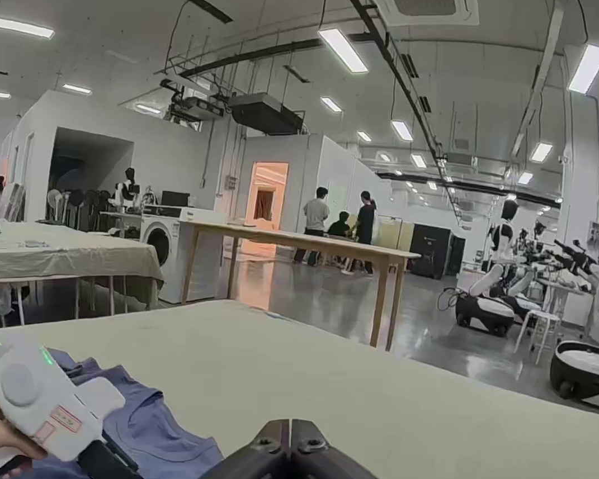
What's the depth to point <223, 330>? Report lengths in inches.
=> That's 36.6 inches.
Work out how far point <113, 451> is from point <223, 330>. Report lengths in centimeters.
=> 67.2 centimeters
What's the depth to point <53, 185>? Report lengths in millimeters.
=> Roughly 6000 millimeters.
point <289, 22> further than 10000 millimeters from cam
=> nope
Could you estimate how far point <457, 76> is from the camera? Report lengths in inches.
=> It's roughly 253.5 inches from the lens.
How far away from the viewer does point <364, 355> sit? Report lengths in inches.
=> Roughly 34.6 inches from the viewpoint.
